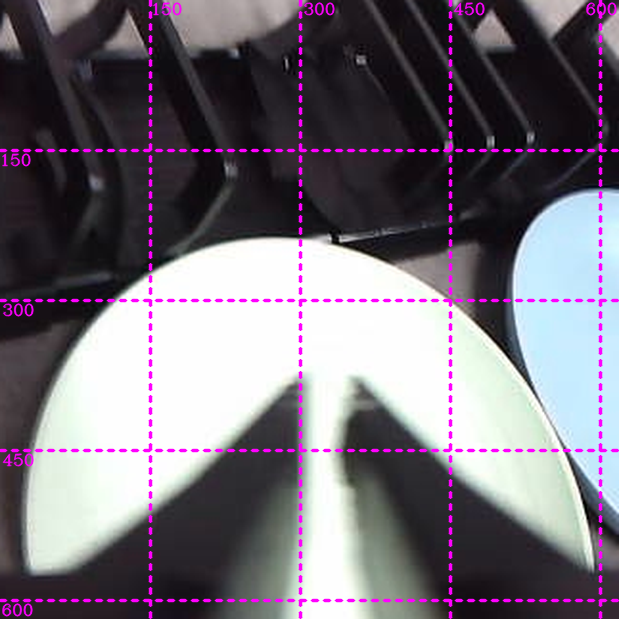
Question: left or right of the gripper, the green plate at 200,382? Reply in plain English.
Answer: It's left for the green plate at 200,382.

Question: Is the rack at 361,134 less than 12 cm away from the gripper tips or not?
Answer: nope

